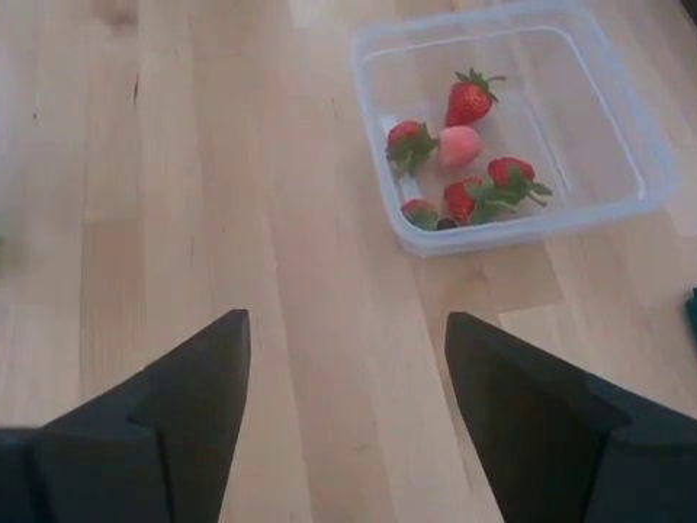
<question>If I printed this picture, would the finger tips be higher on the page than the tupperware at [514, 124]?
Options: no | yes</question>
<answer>no</answer>
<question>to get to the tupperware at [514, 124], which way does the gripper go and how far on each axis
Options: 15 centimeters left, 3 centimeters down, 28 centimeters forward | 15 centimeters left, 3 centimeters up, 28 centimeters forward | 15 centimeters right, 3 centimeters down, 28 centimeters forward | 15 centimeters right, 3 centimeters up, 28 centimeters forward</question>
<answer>15 centimeters right, 3 centimeters up, 28 centimeters forward</answer>
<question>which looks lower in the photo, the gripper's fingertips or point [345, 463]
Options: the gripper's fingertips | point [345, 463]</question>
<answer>point [345, 463]</answer>
